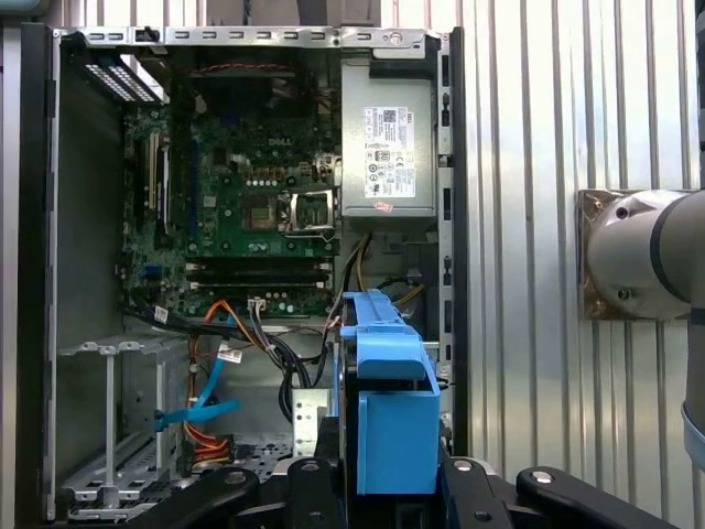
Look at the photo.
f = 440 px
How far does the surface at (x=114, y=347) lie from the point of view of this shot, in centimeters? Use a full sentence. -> The surface at (x=114, y=347) is at a depth of 35.9 centimeters.
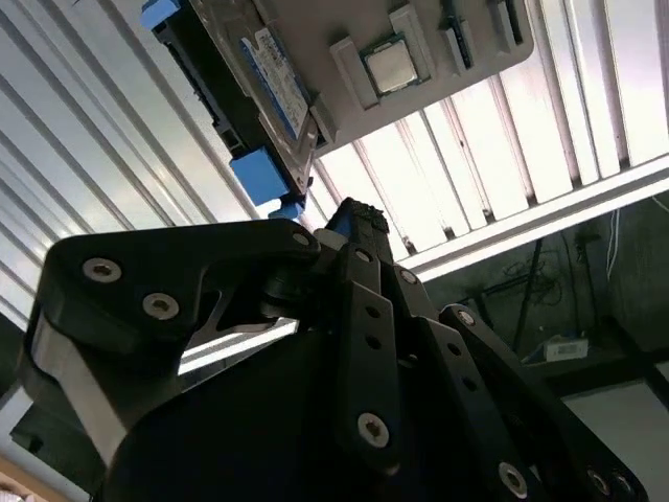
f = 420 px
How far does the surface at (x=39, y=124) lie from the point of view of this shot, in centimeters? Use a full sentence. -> The surface at (x=39, y=124) is at a depth of 36.1 centimeters.
